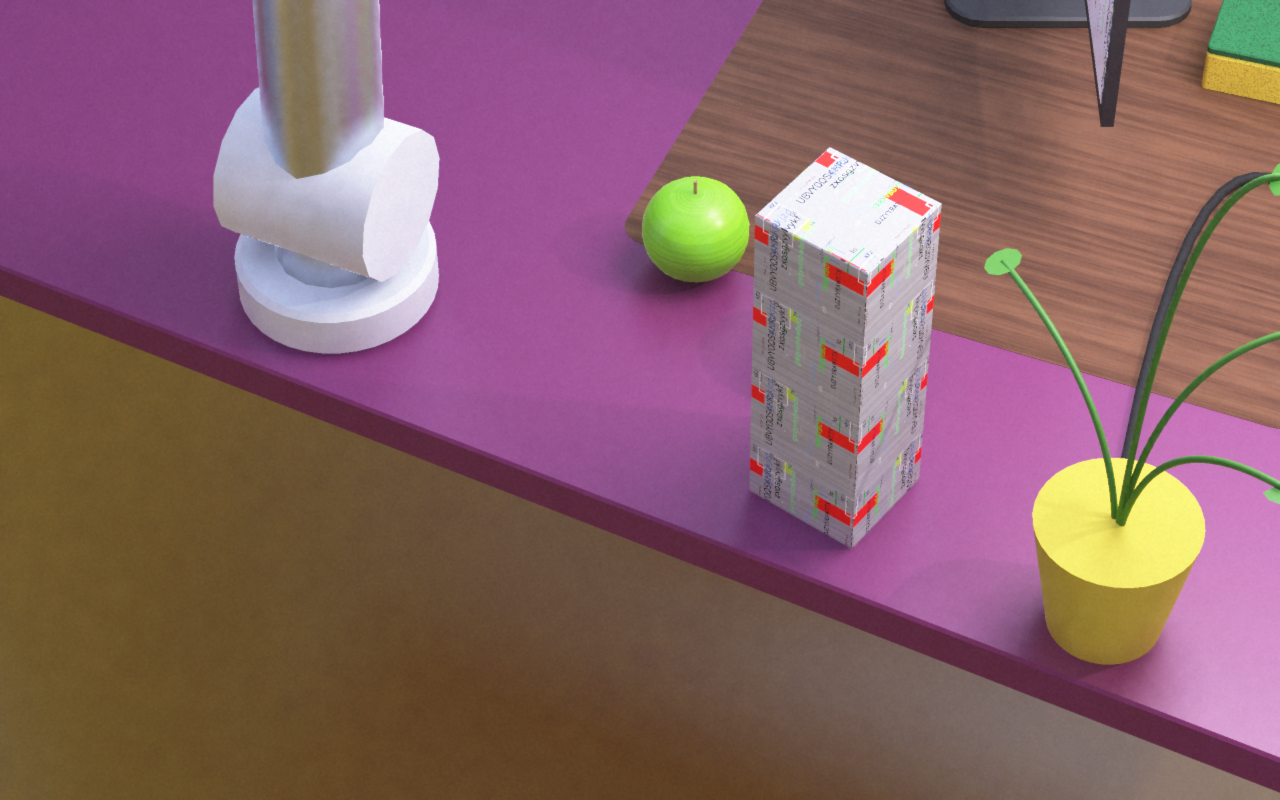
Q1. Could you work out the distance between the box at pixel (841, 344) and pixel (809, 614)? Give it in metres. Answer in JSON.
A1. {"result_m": 0.93}

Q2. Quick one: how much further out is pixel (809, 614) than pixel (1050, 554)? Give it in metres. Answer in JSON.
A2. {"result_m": 0.91}

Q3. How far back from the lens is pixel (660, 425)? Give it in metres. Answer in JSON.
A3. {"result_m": 1.85}

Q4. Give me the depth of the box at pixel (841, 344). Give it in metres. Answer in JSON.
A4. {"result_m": 1.66}

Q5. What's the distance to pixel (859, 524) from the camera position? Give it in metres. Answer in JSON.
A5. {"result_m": 1.77}

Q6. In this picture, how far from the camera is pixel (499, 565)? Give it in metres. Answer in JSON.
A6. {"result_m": 2.61}

